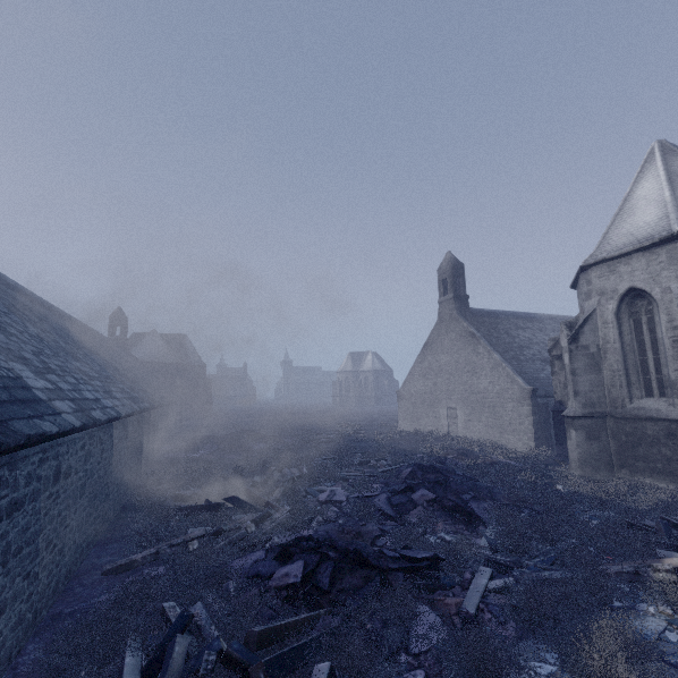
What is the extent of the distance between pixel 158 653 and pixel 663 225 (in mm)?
15569

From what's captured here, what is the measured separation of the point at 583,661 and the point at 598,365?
1066 centimetres

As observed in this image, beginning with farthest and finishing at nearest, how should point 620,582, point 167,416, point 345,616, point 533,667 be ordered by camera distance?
point 167,416, point 620,582, point 345,616, point 533,667

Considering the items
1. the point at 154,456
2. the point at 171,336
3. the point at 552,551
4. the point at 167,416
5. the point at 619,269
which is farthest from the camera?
the point at 171,336

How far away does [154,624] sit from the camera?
462 centimetres

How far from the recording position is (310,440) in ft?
77.8

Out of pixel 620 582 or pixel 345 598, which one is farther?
pixel 620 582

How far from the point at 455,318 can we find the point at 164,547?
21487 mm

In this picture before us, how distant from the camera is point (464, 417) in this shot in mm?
23345

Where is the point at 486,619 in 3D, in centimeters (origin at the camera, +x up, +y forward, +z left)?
(-361, 459, -190)

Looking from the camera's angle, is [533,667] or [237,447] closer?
[533,667]

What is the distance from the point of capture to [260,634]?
416 centimetres

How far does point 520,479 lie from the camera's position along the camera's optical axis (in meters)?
11.9

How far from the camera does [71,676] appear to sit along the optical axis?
4.26m

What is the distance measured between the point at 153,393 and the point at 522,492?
790 inches

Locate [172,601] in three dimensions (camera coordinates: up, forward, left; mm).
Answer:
(-4053, 5634, 2550)

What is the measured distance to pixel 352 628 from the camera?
15.2 feet

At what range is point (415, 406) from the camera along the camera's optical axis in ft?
93.5

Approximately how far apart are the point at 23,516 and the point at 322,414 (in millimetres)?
50088

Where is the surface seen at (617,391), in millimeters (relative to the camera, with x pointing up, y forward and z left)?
(-1756, 11669, -9152)

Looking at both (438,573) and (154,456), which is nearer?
(438,573)

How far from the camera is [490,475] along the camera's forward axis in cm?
1211

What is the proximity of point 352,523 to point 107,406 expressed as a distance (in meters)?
6.83
